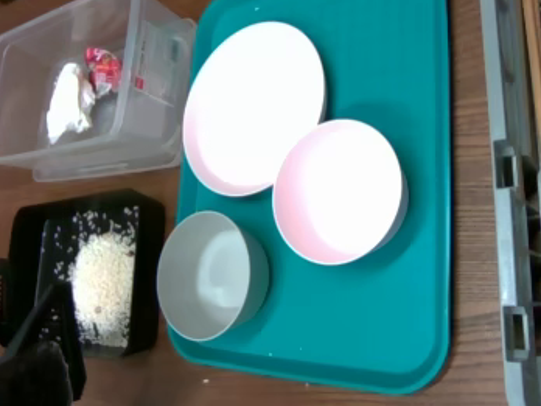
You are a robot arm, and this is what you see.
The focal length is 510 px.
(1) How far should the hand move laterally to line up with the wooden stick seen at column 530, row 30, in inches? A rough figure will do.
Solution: 6 in right.
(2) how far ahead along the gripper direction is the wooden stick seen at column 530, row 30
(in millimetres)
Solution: About 315 mm.
